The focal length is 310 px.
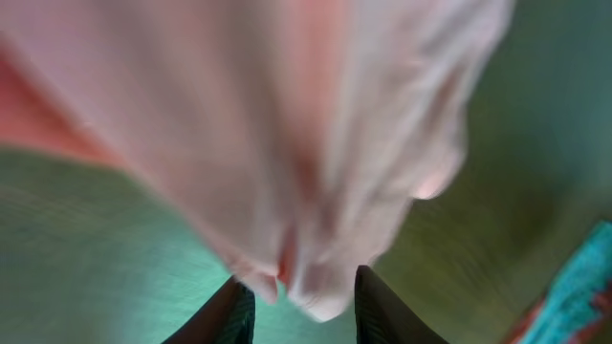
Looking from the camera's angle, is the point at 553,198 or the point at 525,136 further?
the point at 553,198

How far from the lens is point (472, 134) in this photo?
0.274 meters

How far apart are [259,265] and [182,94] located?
116mm

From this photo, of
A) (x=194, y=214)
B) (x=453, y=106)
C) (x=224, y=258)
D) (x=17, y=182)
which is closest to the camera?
(x=17, y=182)

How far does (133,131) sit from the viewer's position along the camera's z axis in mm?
140

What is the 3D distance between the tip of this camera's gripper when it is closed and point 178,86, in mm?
105

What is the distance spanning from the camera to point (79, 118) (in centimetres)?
12.6

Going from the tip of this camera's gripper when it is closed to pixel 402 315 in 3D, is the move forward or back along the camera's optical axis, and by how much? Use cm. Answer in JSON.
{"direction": "back", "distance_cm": 3.1}

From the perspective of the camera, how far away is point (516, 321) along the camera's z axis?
24.52 inches

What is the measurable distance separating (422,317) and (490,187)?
17.9 centimetres

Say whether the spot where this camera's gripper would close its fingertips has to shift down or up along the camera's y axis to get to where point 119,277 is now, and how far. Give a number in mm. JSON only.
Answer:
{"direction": "down", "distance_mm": 23}

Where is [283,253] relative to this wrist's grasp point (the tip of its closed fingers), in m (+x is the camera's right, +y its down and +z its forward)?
(-0.015, 0.021, 0.113)

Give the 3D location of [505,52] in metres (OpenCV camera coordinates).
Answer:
(0.162, -0.098, 0.250)

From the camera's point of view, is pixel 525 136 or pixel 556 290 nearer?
pixel 525 136

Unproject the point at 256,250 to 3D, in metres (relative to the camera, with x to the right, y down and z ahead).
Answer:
(-0.032, 0.050, 0.197)

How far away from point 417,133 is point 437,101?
27mm

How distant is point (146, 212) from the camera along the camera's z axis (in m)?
0.158

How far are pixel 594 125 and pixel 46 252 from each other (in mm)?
576

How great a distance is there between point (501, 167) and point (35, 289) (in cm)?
38.6

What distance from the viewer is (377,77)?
0.643ft

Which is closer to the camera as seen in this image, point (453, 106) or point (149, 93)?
point (149, 93)

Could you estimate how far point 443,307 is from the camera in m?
0.403

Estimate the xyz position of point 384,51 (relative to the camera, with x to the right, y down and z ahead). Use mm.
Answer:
(48, -75, 191)

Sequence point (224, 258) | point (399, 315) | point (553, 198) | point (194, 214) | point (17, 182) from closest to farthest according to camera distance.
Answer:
point (399, 315)
point (17, 182)
point (194, 214)
point (224, 258)
point (553, 198)

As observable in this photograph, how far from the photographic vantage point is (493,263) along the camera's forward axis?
428mm

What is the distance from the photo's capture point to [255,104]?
0.539 feet

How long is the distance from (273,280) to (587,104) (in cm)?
42.2
